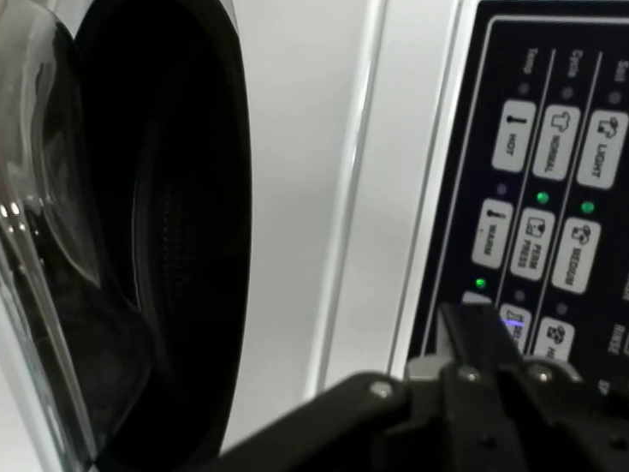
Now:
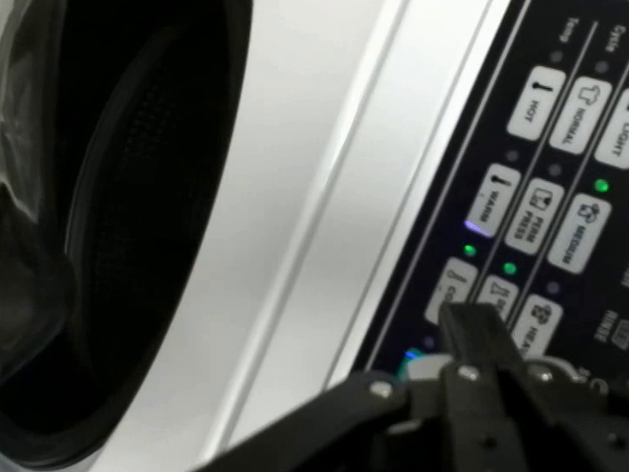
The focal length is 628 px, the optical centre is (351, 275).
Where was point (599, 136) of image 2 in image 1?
[577, 160]
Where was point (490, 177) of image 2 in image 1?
[486, 212]
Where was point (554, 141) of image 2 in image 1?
[536, 171]
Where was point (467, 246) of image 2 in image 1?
[478, 279]
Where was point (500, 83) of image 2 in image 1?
[477, 121]
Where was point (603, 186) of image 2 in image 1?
[589, 207]
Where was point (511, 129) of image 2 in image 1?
[496, 164]
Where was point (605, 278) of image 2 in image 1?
[607, 295]
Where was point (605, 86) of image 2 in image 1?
[574, 112]
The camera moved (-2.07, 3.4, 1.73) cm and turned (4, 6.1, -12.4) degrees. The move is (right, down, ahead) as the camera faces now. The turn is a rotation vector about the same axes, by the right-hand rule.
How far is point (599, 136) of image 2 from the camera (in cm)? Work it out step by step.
Match in image 1: (577, 160)
Lens distortion: small
With the camera's turn undone = (577, 160) rotated by (-4, -6.1, 12.4) degrees = (517, 249)
Shift in y = 249 - 136 = 113 px
Pixels from centre = 249 - 275 = -26 px
Depth = (focal length * move down - pixels from centre * move ahead) / shift = (628 * 3.4 - (-26) * 1.73) / 113 = (2135.2 - (-44.98)) / 113 = 2180.18 / 113 = 19.3 cm
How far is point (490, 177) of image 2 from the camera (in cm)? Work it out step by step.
Match in image 1: (486, 212)
Lens distortion: small
With the camera's turn undone = (486, 212) rotated by (-4, -6.1, 12.4) degrees = (423, 279)
Shift in y = 279 - 177 = 102 px
Pixels from centre = 279 - 275 = 4 px
Depth = (focal length * move down - pixels from centre * move ahead) / shift = (628 * 3.4 - 4 * 1.73) / 102 = (2135.2 - 6.92) / 102 = 2128.28 / 102 = 20.9 cm
